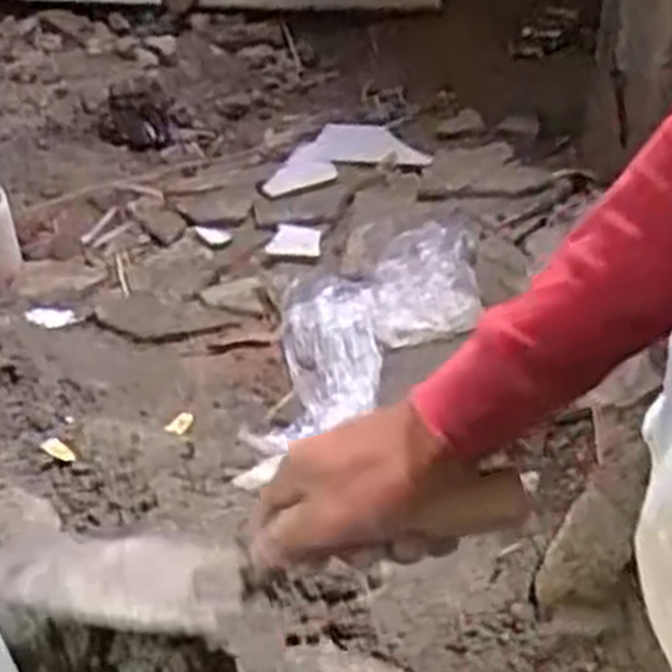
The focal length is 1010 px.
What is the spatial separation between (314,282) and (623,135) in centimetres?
35.0

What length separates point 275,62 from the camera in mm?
1495

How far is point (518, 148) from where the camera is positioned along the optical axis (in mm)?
1197

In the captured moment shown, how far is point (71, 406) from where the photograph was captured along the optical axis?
2.615 ft

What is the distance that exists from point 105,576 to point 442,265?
1.802 feet

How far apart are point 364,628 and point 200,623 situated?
0.149m

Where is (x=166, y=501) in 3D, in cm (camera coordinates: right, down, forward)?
(-12.1, 11.8, 71.0)

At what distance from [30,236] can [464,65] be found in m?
0.691

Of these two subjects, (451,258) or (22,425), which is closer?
(22,425)

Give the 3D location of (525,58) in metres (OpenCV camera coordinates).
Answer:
(0.269, -0.393, 1.466)

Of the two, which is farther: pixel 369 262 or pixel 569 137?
pixel 569 137

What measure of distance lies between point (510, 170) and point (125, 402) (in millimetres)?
527

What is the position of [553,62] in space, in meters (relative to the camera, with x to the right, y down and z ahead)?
(0.298, -0.375, 1.421)

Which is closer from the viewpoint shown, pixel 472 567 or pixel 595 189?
pixel 472 567

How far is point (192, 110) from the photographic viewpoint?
1379 millimetres

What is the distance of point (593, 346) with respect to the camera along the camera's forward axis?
471 mm

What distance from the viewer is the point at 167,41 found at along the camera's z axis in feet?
4.884

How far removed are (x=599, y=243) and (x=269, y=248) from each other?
0.645m

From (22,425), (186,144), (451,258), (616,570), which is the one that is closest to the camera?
(616,570)

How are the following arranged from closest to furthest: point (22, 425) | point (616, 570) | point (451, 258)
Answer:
point (616, 570), point (22, 425), point (451, 258)

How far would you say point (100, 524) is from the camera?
0.677 m

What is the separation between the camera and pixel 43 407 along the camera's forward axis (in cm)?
78.6

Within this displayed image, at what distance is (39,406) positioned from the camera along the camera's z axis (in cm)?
78.6
